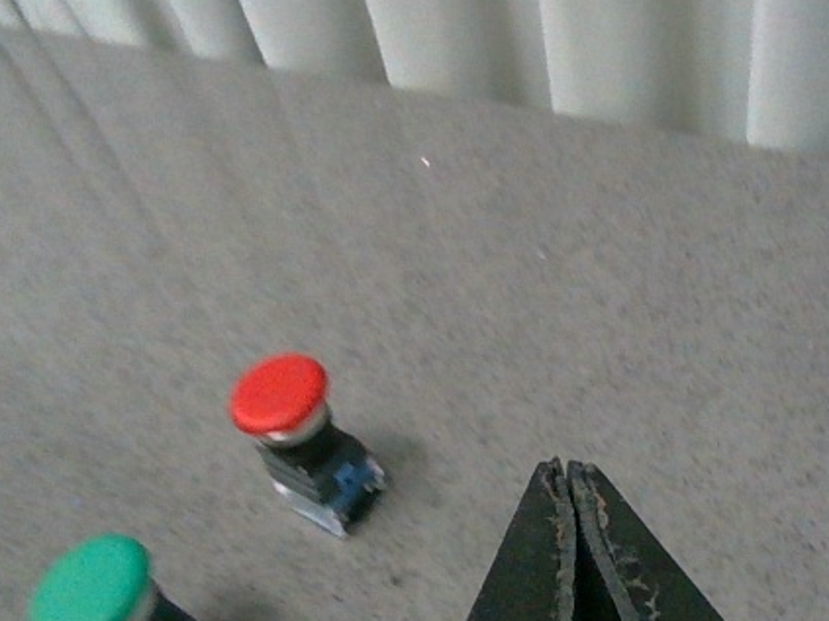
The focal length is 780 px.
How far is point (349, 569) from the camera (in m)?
0.320
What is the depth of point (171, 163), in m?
0.602
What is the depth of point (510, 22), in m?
0.573
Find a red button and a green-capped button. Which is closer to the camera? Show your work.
Red button: at (281, 390), depth ~ 28.7 cm
Green-capped button: at (93, 586), depth ~ 24.1 cm
Depths: 24.1 < 28.7
Closer to the camera: green-capped button
